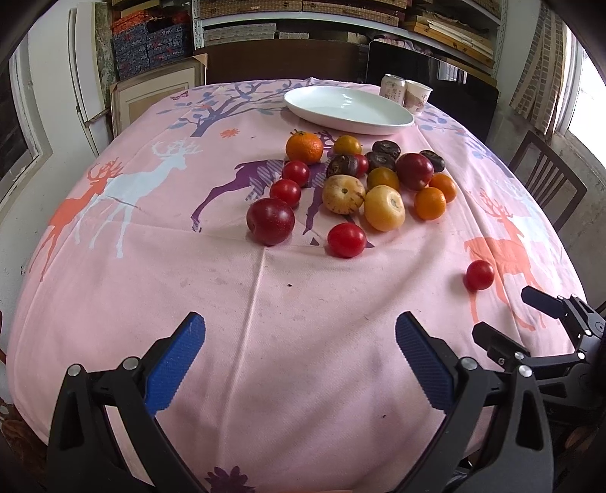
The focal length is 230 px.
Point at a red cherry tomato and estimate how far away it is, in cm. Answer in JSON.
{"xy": [345, 238], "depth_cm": 17.9}
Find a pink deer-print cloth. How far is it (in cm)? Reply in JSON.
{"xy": [299, 392], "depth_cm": 12.1}
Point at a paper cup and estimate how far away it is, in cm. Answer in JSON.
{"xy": [417, 93], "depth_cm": 42.2}
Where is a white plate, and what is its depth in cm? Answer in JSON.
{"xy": [341, 108], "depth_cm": 41.8}
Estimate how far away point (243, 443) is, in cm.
9.7
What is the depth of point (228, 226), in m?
0.209
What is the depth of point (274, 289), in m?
0.172
